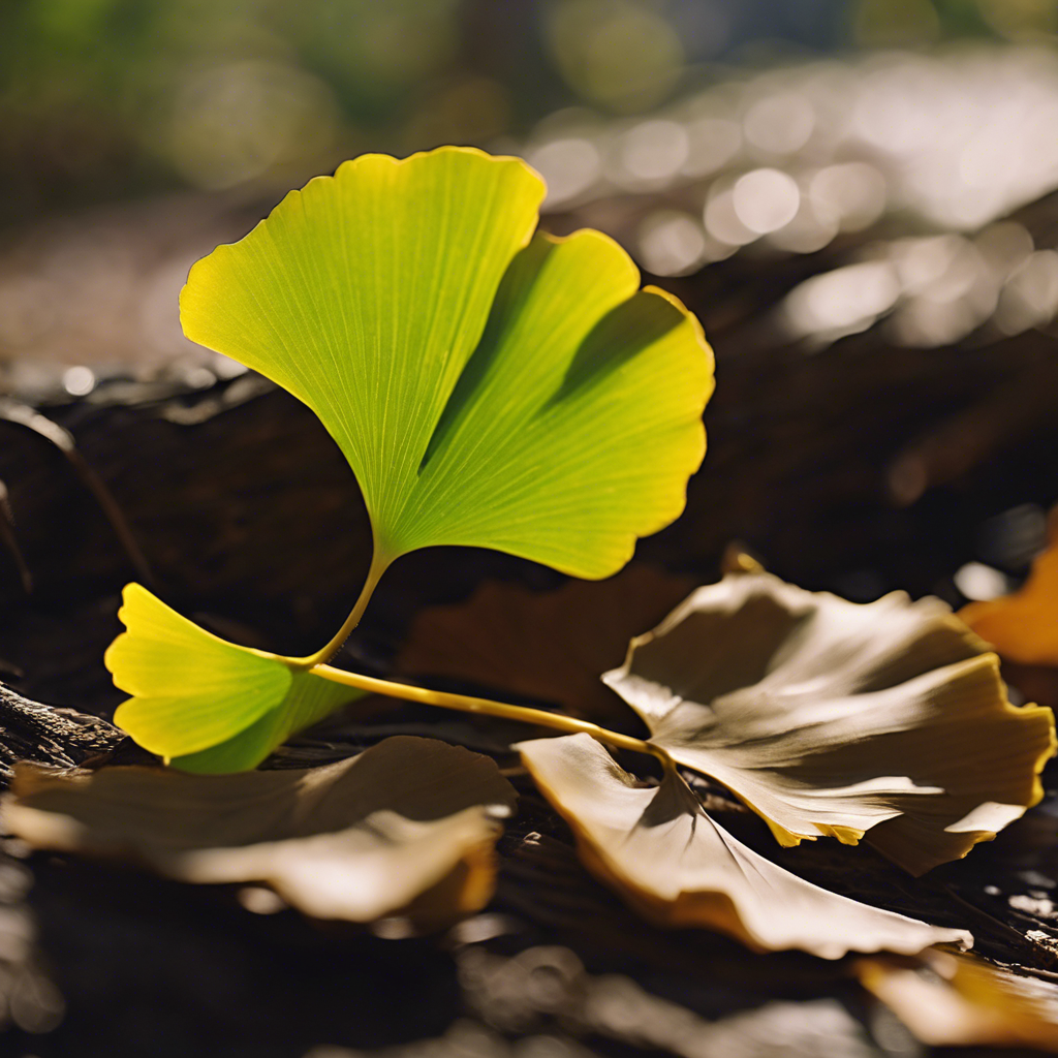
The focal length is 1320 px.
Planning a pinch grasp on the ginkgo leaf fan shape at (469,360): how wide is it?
62 mm

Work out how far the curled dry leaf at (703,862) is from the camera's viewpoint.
148 mm

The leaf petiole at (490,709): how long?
47 mm

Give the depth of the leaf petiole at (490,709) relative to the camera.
171 mm

